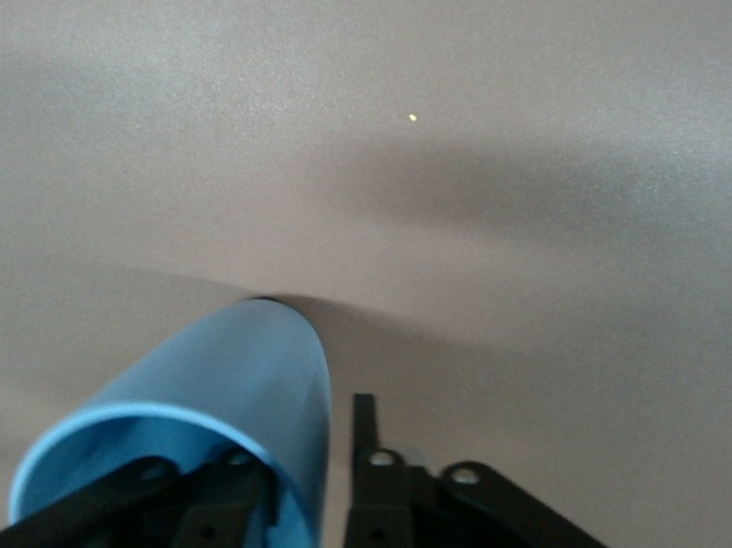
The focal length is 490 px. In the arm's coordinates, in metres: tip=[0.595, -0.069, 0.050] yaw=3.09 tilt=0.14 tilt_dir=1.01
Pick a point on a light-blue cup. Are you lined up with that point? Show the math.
Light-blue cup: pixel (241, 379)
Spot straight below the gripper: (322, 442)
Offset right in the picture: about -0.017 m
Offset up in the picture: about 0.037 m
Picture right, in the arm's axes = (cos(yaw), sin(yaw)) = (cos(3.09), sin(3.09)) = (-0.999, 0.052)
Picture up, in the arm's axes = (-sin(yaw), cos(yaw)) = (-0.052, -0.999)
Move = offset right * picture right + offset up * picture up = -0.017 * (-0.999, 0.052) + 0.037 * (-0.052, -0.999) = (0.015, -0.038) m
Goal = tip + move = (0.595, -0.069) + (0.015, -0.038) = (0.610, -0.107) m
Distance to move = sqrt(0.015^2 + (-0.038)^2) = 0.041 m
Lined up (within 0.02 m)? 0.041 >= 0.02, so no
